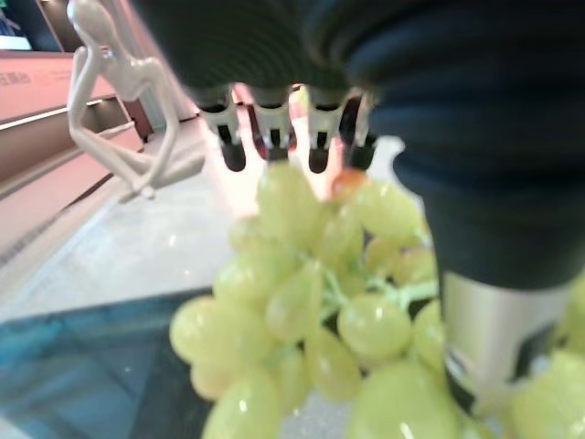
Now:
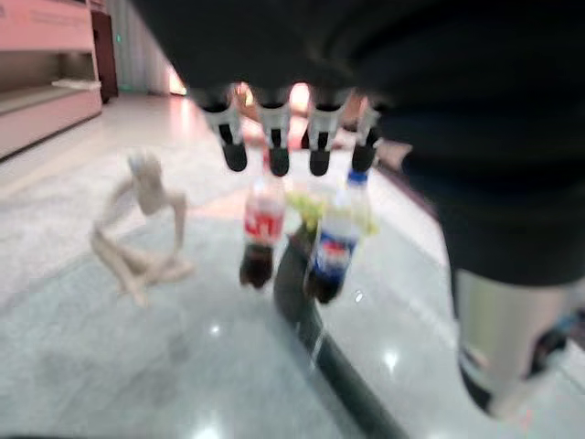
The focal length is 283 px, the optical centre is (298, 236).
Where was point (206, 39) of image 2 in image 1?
on the gripper
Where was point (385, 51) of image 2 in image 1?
on the gripper
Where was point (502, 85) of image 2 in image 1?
on the gripper
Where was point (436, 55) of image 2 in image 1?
on the gripper
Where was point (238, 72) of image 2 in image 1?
on the gripper
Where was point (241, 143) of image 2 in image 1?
on the gripper
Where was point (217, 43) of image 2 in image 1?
on the gripper
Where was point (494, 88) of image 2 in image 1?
on the gripper
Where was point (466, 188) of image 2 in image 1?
on the gripper
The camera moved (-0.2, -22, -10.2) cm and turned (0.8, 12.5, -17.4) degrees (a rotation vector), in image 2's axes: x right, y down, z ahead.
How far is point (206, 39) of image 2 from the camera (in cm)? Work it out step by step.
Match in image 1: it moves with the camera, so can't triangulate
Estimated depth ≈ 7.0 cm
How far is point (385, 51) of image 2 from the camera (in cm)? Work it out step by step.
Match in image 1: it moves with the camera, so can't triangulate
Estimated depth ≈ 4.9 cm
